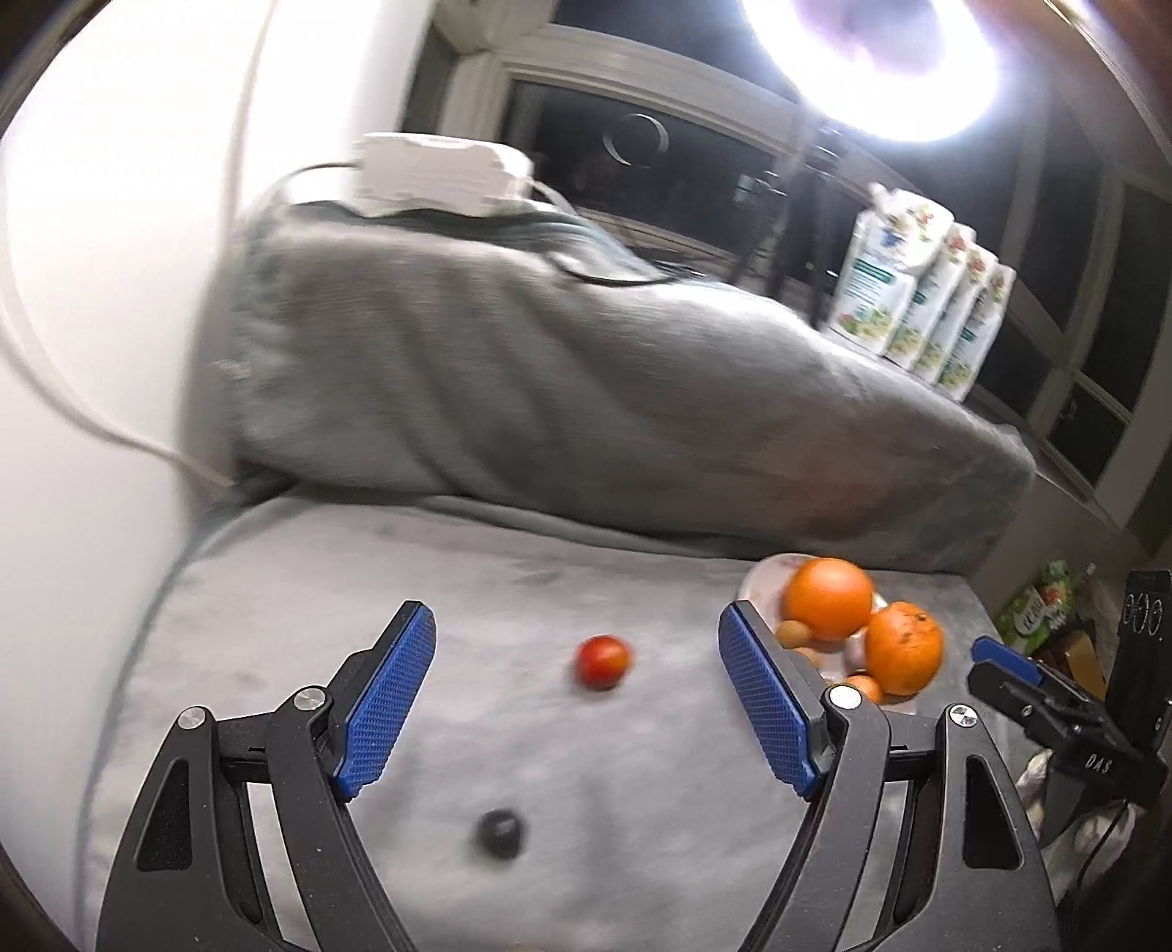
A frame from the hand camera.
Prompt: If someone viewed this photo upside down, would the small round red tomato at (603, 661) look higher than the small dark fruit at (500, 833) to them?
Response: No.

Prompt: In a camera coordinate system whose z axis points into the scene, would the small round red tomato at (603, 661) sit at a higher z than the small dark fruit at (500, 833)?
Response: Yes.

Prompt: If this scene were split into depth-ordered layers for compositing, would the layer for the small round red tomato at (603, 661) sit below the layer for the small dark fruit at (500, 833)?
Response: Yes.

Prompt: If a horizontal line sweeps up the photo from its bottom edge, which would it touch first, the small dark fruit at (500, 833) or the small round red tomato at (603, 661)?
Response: The small dark fruit.

